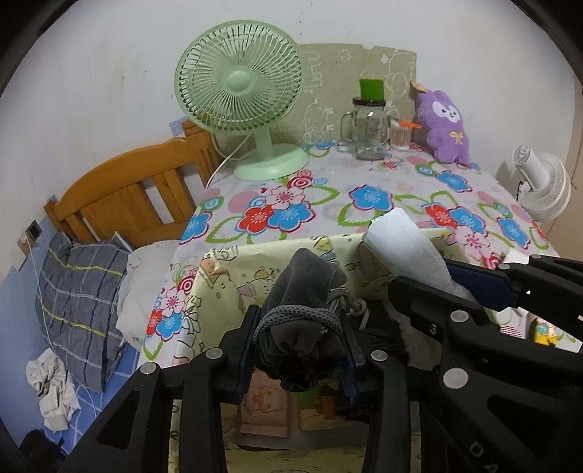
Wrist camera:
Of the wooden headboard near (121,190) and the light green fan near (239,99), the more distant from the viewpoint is the wooden headboard.
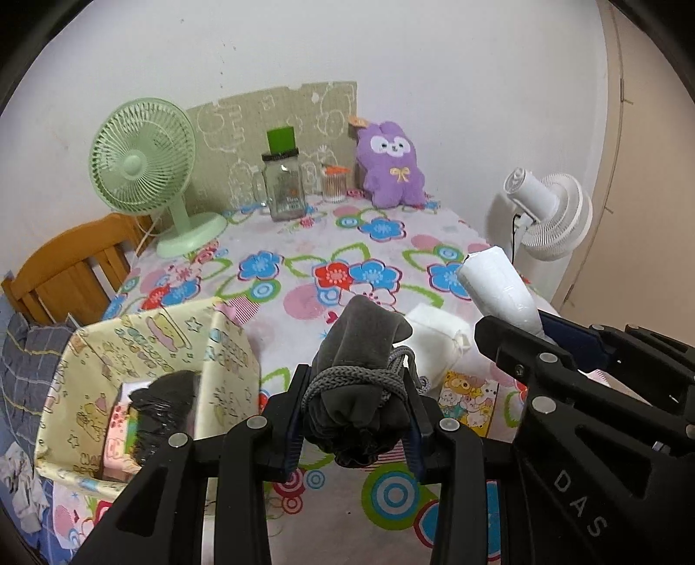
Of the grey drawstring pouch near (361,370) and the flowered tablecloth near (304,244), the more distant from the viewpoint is the flowered tablecloth.
